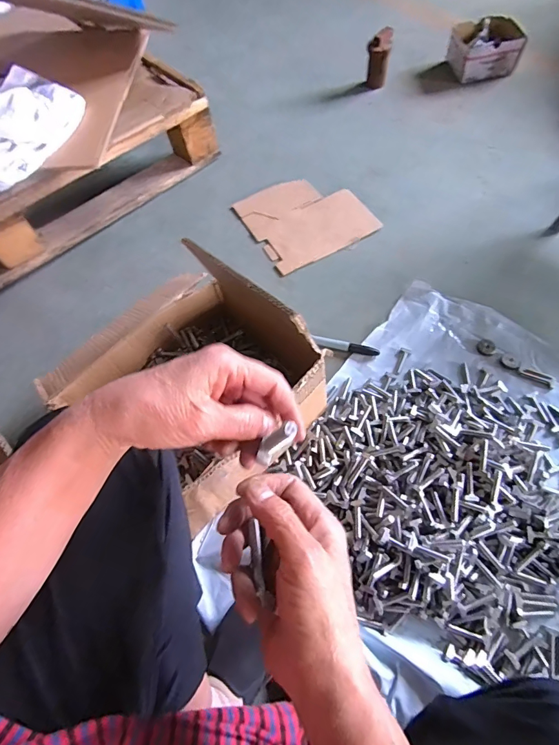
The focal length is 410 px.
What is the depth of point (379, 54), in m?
1.091
